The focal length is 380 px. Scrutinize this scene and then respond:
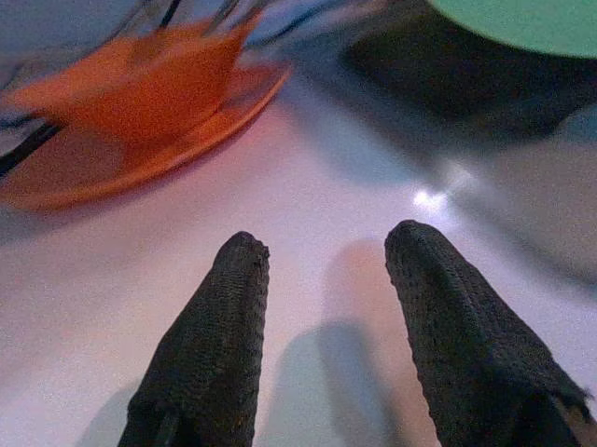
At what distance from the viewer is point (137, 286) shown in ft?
0.53

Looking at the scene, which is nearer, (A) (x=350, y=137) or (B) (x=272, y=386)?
(B) (x=272, y=386)

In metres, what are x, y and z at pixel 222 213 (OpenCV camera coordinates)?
(-0.039, -0.006, 0.185)

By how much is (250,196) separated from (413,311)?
0.393 feet

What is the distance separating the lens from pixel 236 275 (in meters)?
0.08

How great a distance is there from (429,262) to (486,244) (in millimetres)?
62

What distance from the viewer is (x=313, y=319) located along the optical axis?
0.12m

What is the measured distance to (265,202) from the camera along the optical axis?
18.2 cm

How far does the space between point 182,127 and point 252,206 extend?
0.13 metres

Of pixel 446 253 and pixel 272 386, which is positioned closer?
pixel 446 253

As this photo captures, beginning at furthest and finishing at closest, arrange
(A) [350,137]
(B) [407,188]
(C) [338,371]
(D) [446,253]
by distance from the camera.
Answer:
(A) [350,137], (B) [407,188], (C) [338,371], (D) [446,253]

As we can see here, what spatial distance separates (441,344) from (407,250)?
25 mm

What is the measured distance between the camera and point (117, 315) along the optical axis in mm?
153

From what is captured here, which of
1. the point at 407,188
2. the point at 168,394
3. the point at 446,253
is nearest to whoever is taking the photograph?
the point at 168,394

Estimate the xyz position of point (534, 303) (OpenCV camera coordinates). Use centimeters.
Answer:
(6.6, 2.2, 10.7)

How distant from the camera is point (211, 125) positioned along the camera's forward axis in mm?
264

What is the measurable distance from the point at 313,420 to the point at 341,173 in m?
0.12

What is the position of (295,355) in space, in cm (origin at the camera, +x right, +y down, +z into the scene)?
(-0.2, 3.9, 11.4)

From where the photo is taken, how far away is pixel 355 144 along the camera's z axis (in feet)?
0.66

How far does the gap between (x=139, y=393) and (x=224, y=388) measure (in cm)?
1.3

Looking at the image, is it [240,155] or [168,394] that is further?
[240,155]

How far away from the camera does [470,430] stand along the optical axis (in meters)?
0.06

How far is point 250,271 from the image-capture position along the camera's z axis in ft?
0.27
